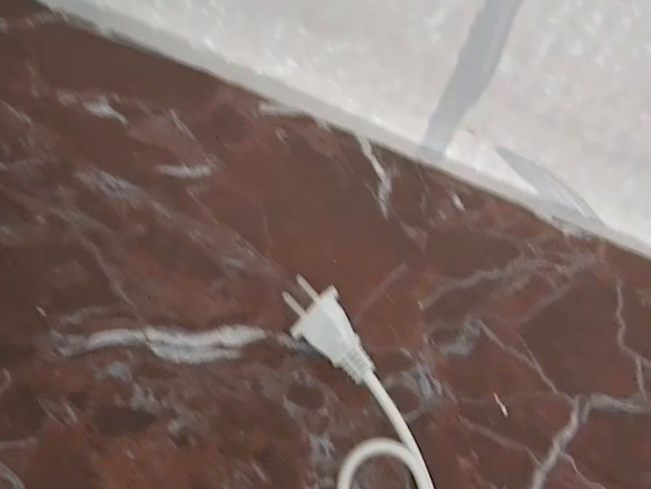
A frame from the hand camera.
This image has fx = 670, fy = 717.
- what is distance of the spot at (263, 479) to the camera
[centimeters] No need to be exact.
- ~31 centimeters
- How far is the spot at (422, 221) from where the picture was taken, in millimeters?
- ~436 millimeters
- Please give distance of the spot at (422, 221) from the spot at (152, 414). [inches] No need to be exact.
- ~8 inches
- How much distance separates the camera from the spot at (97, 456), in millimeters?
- ~293 millimeters
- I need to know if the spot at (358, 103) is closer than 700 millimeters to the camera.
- yes
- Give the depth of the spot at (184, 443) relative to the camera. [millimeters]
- ~306 millimeters
